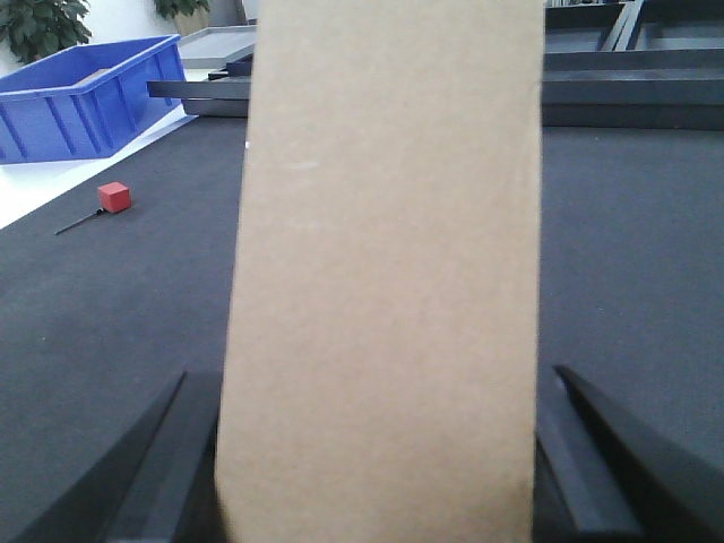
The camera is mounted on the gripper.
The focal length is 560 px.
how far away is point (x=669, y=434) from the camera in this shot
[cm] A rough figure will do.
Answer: Approximately 41 centimetres.
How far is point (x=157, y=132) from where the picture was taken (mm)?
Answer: The depth is 1304 millimetres.
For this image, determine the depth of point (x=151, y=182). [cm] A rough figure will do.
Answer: I'd estimate 102 centimetres.
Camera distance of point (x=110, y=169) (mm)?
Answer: Roughly 1116 millimetres from the viewpoint.
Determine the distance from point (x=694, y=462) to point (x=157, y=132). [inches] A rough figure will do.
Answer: About 54 inches apart.
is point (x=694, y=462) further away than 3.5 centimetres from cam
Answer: yes
